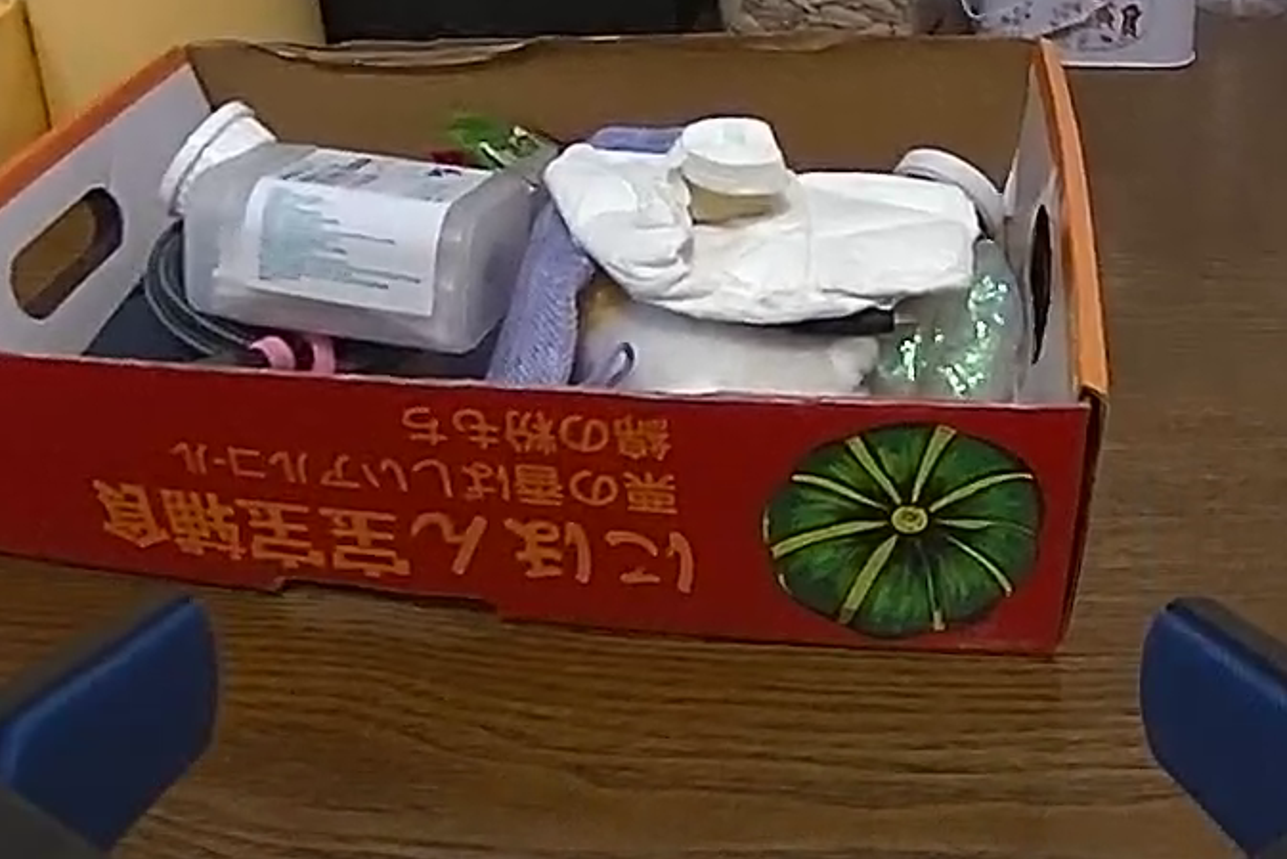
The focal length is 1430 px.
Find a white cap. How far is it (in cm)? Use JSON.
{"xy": [228, 127], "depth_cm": 40.9}
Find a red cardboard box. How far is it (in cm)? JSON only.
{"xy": [568, 507], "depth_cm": 30.6}
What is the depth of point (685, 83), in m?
0.495
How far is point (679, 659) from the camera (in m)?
0.315
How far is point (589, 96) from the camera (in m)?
0.504
